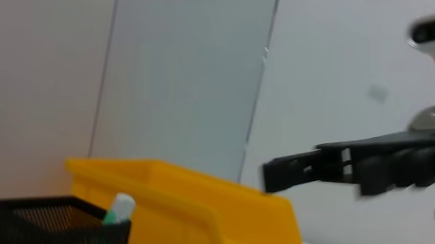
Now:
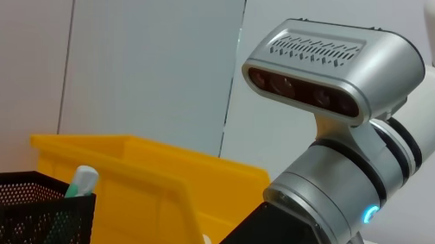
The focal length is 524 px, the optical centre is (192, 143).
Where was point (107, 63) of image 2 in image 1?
[138, 90]
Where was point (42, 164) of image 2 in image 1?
[77, 187]
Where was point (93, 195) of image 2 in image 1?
[129, 222]
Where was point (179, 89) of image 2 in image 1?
[204, 115]
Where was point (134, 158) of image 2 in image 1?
[161, 182]
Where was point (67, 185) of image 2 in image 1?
[105, 211]
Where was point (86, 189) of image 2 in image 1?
[123, 216]
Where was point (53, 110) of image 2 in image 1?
[87, 134]
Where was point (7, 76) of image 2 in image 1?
[47, 102]
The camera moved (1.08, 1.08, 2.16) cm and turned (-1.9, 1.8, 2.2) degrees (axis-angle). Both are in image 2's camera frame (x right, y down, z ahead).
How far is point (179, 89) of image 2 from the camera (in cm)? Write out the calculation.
Match in image 1: (204, 115)
Lens distortion: small
With the camera's turn undone = (204, 115) rotated by (1.9, -1.8, -2.2) degrees = (186, 97)
Disparity in y = 97 - 89 = 8 px, too small to triangulate
Estimated depth ≈ 76.9 cm
